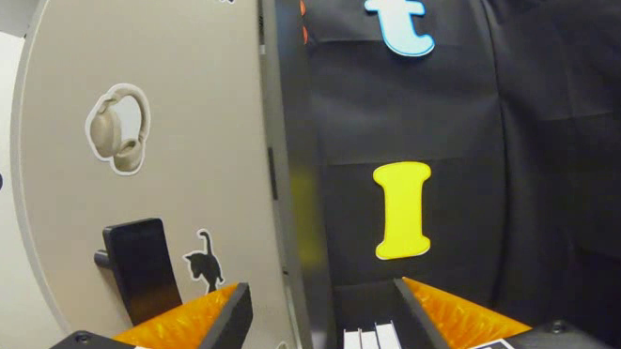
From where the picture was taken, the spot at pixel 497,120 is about 77.3 cm away.
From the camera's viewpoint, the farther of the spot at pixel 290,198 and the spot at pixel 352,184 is the spot at pixel 352,184.
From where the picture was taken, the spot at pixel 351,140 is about 74.3 cm away.
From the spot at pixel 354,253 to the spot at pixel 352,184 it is 20.4 cm.
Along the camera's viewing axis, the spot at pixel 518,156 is 72.6 cm out.
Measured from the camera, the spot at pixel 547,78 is 56.2 cm away.
